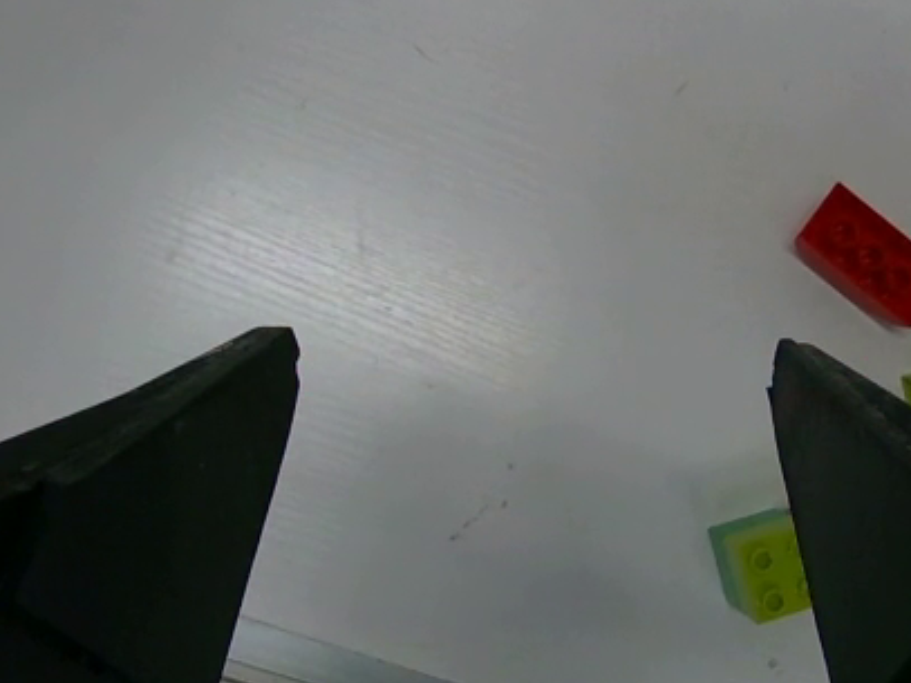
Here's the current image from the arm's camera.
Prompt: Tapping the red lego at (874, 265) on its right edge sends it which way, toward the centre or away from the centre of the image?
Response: toward the centre

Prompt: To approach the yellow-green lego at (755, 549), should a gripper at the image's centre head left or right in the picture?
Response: right

